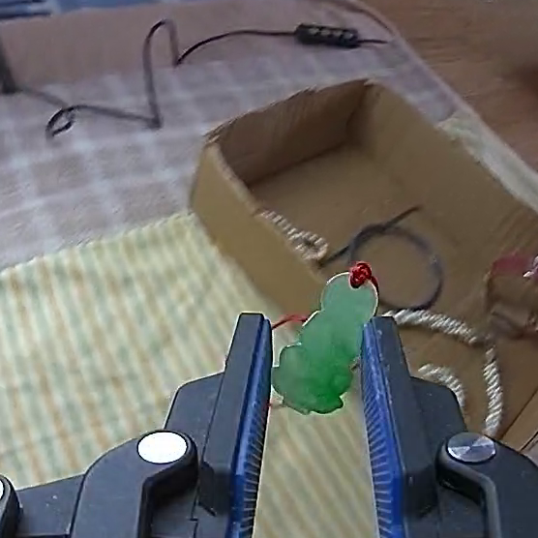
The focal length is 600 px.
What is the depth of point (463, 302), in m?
0.399
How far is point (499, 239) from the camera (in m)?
0.421
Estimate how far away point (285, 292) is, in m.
0.336
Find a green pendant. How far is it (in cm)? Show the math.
Position in the image: (322, 358)
Opposite edges: (300, 412), (348, 269)
Apparent size = √((348 - 300)² + (412 - 269)²) = 151 px
Real size ≈ 3.2 cm
Depth = focal length · real size / apparent size = 600 · 3.2 / 151 = 12.7 cm
